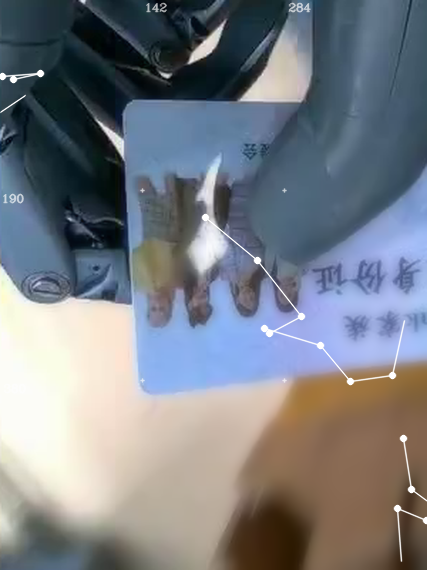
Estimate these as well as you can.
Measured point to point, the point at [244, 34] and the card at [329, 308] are 2.6 inches apart.
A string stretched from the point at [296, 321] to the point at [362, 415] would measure 2.9 inches.
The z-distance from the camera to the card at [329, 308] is 4.9 inches.
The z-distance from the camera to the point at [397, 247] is 4.8 inches.
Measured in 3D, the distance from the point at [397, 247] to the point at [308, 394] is 3.8 inches.
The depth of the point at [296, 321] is 4.9 inches.
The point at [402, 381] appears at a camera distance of 7.3 inches.
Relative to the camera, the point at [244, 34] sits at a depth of 5.4 inches.
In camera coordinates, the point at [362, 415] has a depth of 7.2 inches.
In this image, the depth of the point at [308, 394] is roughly 8.2 inches.
